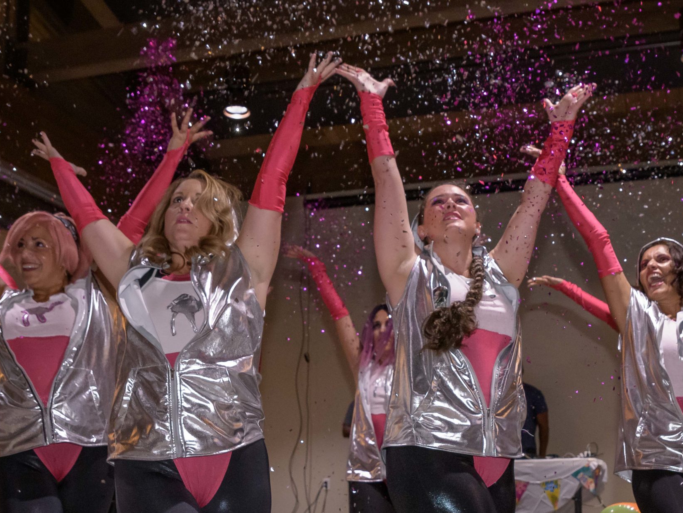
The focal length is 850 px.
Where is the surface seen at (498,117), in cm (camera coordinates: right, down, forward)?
(120, -106, 640)

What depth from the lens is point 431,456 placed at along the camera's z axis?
6.90 ft

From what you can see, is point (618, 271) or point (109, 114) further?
point (109, 114)

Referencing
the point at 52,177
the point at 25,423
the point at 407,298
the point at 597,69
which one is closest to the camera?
the point at 407,298

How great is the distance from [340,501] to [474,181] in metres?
3.41

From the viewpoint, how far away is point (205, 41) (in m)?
5.64

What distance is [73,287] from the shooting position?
3.15m

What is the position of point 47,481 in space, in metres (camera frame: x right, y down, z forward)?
(-0.93, 0.72, 2.76)

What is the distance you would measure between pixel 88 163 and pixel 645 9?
4.18m

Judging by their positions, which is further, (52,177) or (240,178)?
(52,177)

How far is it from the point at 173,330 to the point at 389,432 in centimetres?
61

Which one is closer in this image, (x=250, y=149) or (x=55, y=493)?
(x=55, y=493)

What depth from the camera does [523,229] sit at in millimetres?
2450

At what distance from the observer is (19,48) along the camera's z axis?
5.78 meters

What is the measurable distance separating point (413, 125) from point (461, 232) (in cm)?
449

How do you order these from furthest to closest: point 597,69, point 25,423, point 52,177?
1. point 52,177
2. point 597,69
3. point 25,423

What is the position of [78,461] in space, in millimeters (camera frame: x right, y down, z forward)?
(-861, 672, 2838)

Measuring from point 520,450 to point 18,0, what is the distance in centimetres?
482

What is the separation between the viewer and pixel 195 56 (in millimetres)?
5735

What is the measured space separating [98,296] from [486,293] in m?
1.51

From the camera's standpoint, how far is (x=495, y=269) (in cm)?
246

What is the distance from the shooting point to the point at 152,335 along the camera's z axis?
6.87 ft

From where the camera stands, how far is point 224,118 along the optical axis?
617cm
